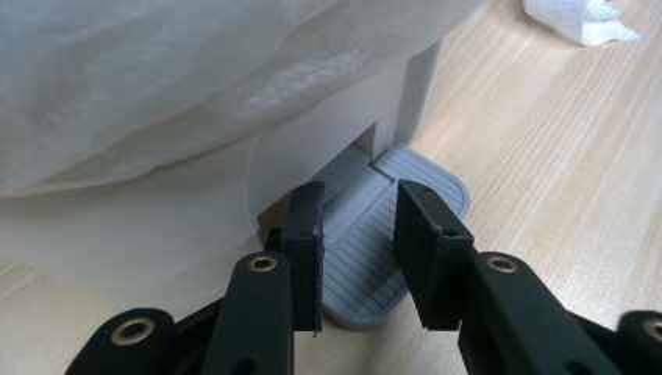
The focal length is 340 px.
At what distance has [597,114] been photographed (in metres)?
0.158

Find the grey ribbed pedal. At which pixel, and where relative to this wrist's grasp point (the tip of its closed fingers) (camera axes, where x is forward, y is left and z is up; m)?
(375,250), offset (-0.014, -0.003, -0.012)

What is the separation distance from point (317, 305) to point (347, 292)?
19mm

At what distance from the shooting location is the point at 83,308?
0.380 ft

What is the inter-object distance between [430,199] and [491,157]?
77 millimetres

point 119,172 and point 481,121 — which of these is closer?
point 119,172

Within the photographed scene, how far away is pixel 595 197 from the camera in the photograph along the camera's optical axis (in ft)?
0.428

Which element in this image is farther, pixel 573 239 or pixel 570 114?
pixel 570 114

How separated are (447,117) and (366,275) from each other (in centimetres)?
10.0

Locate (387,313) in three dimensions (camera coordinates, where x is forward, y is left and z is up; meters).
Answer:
(0.102, -0.018, -0.038)

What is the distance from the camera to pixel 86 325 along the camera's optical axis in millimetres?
112

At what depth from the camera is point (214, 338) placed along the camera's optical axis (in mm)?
49

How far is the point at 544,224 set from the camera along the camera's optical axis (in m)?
0.125

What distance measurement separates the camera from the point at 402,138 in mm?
128

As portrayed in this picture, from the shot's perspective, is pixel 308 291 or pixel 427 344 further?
pixel 427 344

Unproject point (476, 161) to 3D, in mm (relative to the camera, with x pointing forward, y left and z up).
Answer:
(145, -63, 11)

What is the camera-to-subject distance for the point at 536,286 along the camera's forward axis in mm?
60

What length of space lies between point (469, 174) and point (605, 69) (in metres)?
0.111
